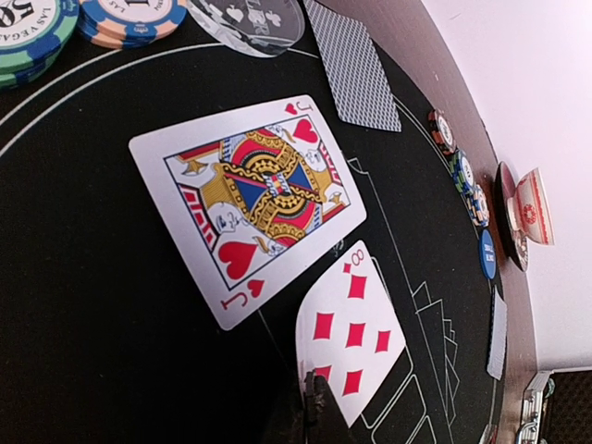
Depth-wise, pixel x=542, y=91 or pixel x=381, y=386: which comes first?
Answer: Pixel x=381, y=386
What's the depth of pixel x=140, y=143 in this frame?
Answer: ~0.079 m
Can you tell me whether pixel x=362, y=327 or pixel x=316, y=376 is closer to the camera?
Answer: Pixel x=316, y=376
